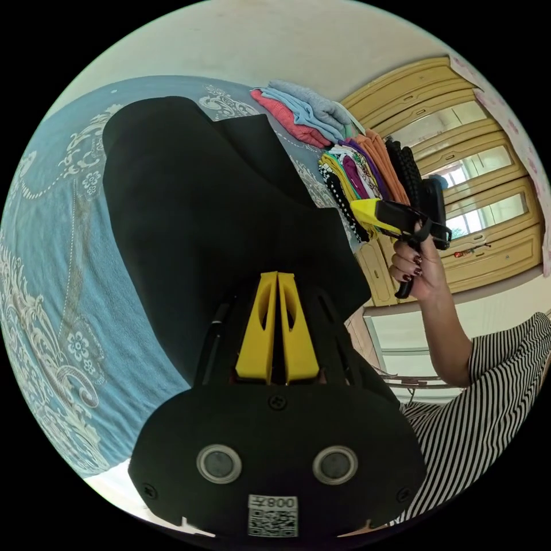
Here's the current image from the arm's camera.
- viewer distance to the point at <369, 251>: 1.410 metres
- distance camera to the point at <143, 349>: 0.160 metres
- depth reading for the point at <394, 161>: 0.598 metres
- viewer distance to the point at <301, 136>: 0.508 metres
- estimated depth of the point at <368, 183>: 0.481 metres
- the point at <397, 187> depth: 0.448 metres
